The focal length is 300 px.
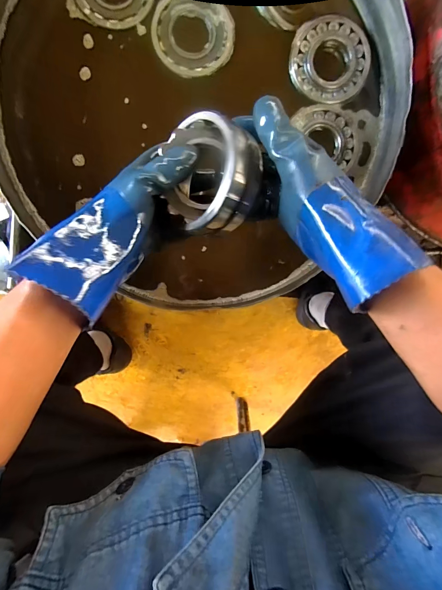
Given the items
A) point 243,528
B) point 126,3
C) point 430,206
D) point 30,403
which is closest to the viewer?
point 243,528

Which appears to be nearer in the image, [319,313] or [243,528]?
[243,528]

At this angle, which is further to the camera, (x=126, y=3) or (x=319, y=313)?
(x=319, y=313)

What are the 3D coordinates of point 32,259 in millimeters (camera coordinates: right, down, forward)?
(-146, -28, 230)

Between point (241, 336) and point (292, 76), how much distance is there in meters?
0.59

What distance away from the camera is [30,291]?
0.25 meters

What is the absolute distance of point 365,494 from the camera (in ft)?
0.83

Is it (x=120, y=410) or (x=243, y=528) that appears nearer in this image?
(x=243, y=528)

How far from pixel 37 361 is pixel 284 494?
0.799ft

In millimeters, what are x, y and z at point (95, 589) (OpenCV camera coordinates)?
(-77, 181, 183)

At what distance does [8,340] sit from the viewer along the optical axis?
9.34 inches

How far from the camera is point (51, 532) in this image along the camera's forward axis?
21.7 cm

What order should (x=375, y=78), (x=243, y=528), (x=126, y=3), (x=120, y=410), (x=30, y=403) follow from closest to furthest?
(x=243, y=528) < (x=30, y=403) < (x=126, y=3) < (x=375, y=78) < (x=120, y=410)

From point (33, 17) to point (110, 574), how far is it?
2.119 ft

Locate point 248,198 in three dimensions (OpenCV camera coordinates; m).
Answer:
(0.027, -0.095, 0.291)

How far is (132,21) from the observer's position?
1.392 ft

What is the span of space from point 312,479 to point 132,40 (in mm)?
616

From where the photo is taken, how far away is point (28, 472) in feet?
1.03

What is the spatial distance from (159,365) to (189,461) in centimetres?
59.0

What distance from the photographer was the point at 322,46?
0.44m

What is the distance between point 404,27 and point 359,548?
1.972ft

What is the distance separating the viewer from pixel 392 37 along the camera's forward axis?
42.4cm

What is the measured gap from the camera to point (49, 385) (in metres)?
0.28
